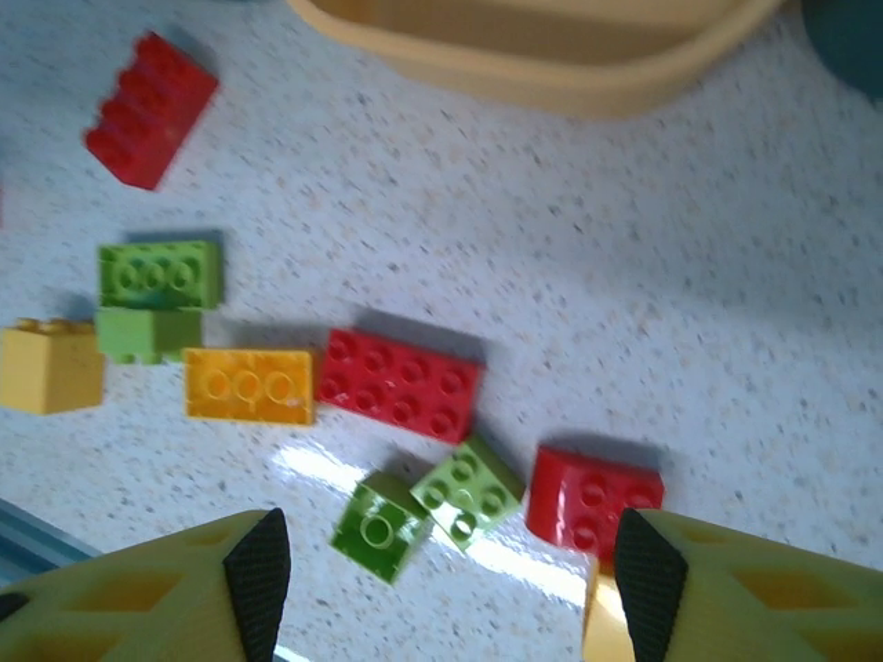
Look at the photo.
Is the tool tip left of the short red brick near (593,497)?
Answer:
Yes
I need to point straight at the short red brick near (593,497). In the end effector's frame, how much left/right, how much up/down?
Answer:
Right 2.1 in, then down 2.6 in
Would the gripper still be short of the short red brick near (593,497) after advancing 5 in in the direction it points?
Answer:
No
